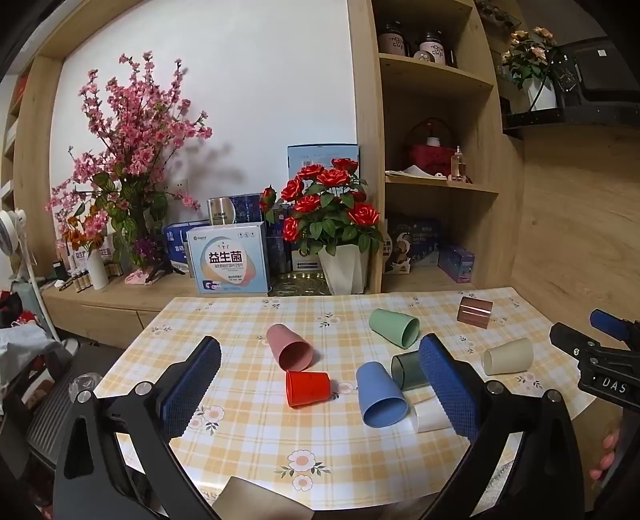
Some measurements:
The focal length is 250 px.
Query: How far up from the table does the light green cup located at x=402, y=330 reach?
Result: 2.7 in
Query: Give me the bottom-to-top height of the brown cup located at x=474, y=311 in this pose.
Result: 2.4 in
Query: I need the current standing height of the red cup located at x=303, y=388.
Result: 2.5 in
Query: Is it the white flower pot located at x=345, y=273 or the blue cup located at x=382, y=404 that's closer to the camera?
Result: The blue cup
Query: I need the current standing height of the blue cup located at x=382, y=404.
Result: 2.9 in
